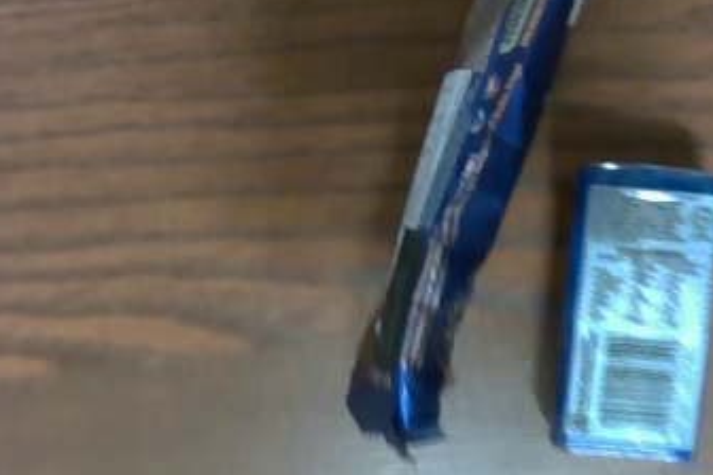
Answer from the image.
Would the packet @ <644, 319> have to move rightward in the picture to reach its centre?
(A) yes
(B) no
(B)

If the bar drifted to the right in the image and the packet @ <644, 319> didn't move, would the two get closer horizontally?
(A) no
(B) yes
(B)

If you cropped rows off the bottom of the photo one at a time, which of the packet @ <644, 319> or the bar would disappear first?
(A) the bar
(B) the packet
(B)

